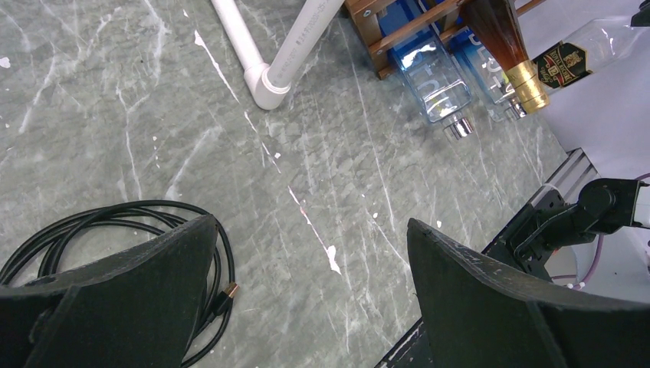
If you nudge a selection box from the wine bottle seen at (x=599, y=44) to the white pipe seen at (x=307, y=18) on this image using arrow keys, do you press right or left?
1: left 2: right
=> 1
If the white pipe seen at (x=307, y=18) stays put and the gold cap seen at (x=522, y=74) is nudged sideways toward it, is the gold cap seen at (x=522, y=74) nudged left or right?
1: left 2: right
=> 1
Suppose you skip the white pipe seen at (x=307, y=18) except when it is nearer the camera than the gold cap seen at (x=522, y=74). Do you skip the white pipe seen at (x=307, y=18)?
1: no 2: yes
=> 1
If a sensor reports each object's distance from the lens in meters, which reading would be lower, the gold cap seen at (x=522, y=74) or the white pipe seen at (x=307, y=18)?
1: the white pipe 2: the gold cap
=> 1
